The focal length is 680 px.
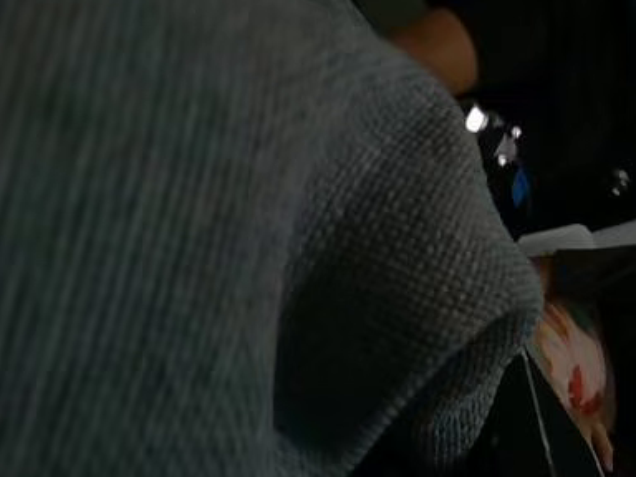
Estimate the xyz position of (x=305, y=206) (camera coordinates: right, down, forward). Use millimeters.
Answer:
(-1, -3, 64)

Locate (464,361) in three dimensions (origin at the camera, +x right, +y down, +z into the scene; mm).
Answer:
(14, 12, 65)

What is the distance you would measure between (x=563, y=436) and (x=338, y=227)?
0.035m

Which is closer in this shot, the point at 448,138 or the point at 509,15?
the point at 448,138

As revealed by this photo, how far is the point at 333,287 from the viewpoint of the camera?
66 millimetres

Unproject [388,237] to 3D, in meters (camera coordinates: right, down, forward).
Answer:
(0.006, 0.000, 0.061)

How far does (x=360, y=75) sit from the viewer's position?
0.215 feet

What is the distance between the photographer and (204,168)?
56 millimetres

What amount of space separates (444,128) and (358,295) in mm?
18

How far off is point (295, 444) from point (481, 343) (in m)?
0.021

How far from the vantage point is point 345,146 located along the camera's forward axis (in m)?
0.065

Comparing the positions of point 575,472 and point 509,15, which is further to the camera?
point 509,15

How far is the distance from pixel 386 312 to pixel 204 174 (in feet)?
0.068

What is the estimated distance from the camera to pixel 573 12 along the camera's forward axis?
0.897 meters

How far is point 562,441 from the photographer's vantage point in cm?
7.2

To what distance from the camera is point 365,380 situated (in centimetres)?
6.7

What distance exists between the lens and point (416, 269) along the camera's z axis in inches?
2.35

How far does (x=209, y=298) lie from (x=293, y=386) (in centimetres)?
1.8

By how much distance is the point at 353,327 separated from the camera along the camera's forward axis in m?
0.067

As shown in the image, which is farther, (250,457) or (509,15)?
(509,15)
